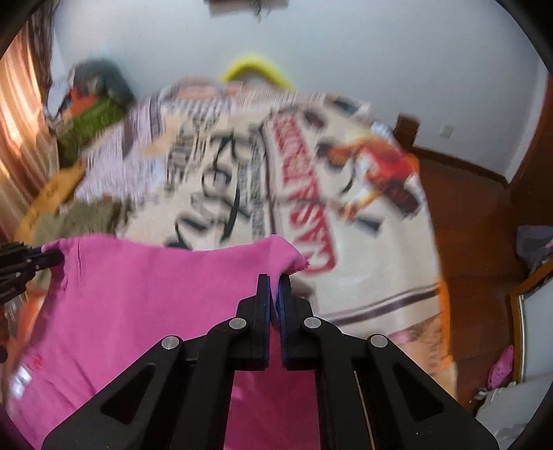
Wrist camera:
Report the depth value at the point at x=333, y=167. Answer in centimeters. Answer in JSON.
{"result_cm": 25.0}

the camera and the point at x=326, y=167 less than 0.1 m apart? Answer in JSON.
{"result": false}

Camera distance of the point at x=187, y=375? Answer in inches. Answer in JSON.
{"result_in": 2.4}

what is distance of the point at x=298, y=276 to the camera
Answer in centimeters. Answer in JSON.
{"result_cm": 19.2}

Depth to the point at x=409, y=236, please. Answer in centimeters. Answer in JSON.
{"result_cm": 19.5}

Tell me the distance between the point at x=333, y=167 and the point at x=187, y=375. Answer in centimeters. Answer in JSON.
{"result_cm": 25.5}

